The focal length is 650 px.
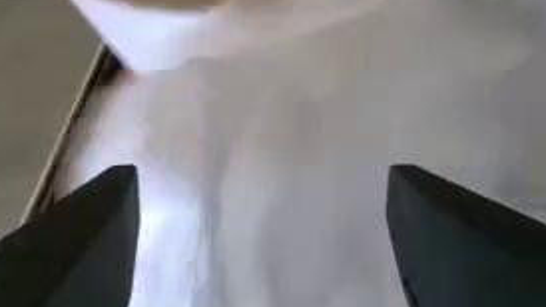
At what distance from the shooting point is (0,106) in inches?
77.15

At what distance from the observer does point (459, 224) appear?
87 millimetres

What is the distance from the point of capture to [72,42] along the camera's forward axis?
202.5 centimetres

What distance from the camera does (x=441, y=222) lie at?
91mm

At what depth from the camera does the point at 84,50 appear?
1.985 metres

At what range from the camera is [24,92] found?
196.4cm

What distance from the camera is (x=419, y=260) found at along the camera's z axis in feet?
0.322

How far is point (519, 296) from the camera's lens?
7.5 cm
